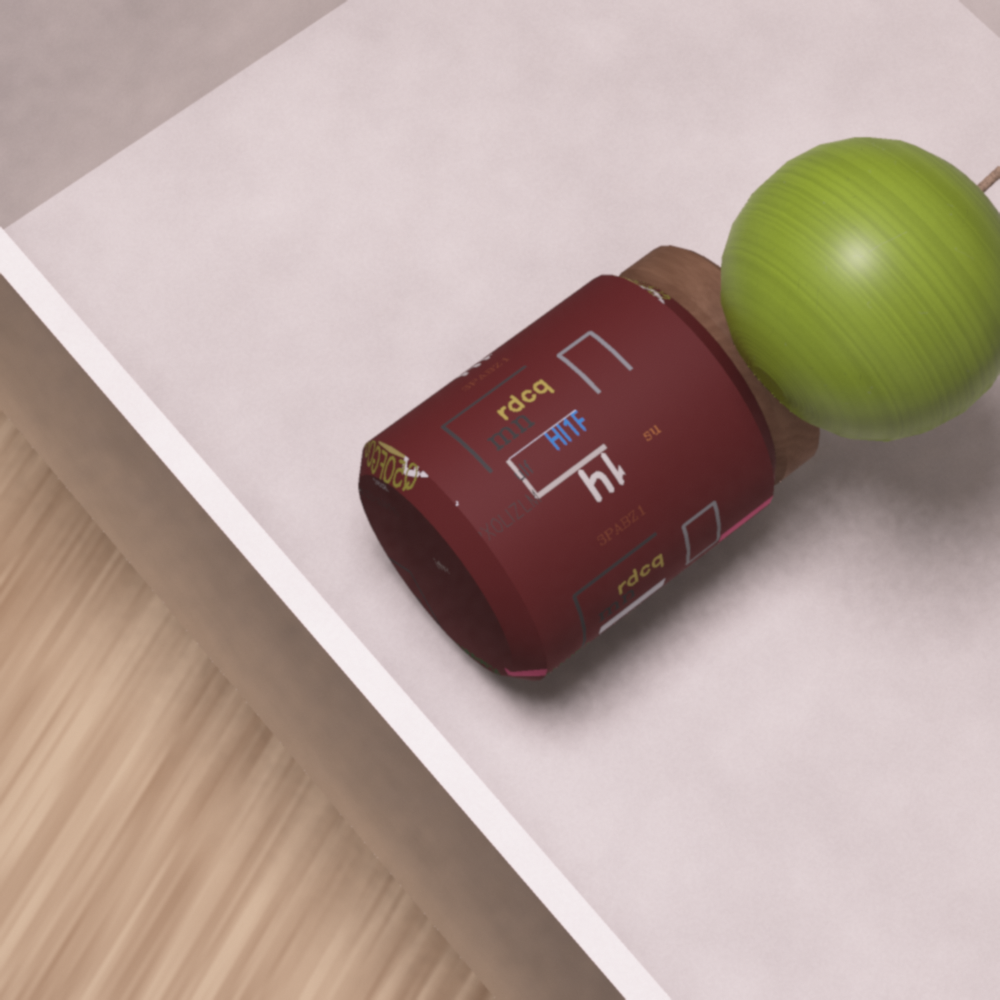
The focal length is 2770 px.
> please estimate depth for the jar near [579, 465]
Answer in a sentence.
The jar near [579, 465] sits about 664 mm away.
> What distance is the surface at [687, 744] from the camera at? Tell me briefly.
708 mm from the camera.
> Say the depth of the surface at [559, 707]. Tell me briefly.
Estimated at 713 mm.
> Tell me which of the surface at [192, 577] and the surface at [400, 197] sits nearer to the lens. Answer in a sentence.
The closer one is the surface at [192, 577].
